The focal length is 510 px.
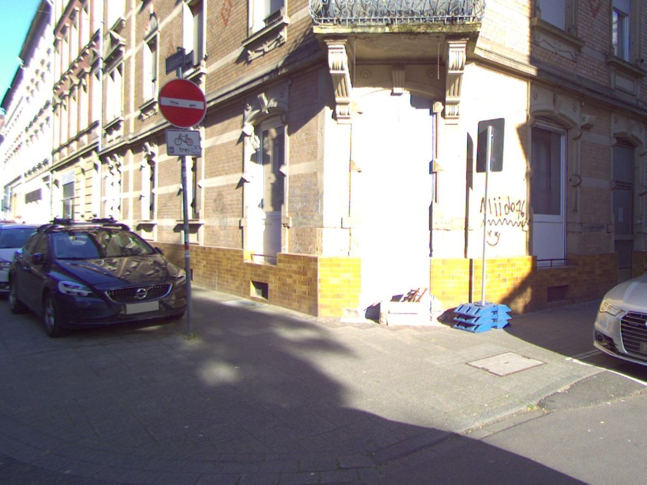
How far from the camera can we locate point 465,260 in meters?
7.66

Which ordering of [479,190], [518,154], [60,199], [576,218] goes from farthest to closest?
[60,199] → [576,218] → [518,154] → [479,190]

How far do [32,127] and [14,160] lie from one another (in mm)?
12435

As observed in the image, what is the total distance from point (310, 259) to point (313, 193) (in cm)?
103

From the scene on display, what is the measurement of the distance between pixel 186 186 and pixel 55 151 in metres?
20.7

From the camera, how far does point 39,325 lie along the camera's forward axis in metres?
8.10

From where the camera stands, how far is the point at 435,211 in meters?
7.77

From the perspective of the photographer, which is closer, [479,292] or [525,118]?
[479,292]

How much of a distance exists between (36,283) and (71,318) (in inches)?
51.9

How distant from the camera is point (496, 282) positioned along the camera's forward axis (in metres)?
7.88

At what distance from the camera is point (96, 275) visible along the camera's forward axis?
23.2ft

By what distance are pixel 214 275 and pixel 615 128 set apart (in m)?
9.10

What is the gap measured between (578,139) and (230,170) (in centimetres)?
707

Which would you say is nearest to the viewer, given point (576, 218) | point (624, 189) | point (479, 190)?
point (479, 190)

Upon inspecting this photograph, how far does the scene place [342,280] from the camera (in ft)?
26.1

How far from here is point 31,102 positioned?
4075 cm

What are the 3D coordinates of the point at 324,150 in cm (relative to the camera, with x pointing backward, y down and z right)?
(-811, -140, 2)

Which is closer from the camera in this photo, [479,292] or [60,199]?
[479,292]

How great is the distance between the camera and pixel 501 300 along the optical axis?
7.46 m

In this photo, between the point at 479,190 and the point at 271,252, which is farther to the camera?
the point at 271,252

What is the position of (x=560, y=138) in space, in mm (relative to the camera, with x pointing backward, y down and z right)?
(-9624, -1978, 4679)

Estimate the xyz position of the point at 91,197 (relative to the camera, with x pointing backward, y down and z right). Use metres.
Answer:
(-22.77, -1.85, -9.67)

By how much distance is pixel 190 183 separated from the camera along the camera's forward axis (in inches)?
532
